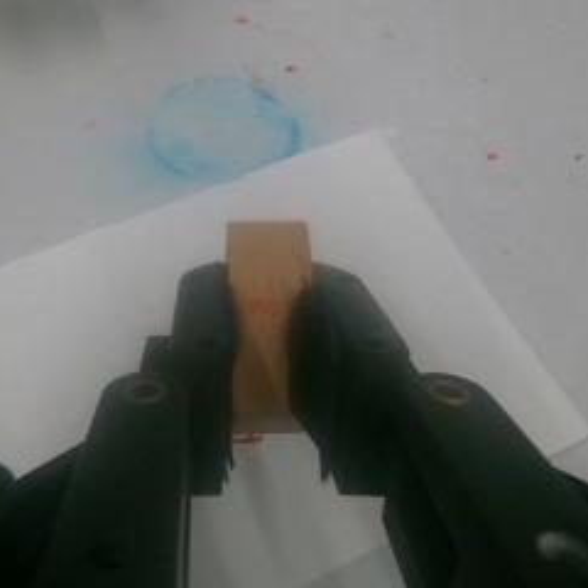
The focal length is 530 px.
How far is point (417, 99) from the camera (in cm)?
17.7
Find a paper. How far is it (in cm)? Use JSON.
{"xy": [72, 319], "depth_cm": 13.9}
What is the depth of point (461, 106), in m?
0.176
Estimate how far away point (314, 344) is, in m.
0.089
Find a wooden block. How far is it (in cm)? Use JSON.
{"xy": [265, 322], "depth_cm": 10.0}
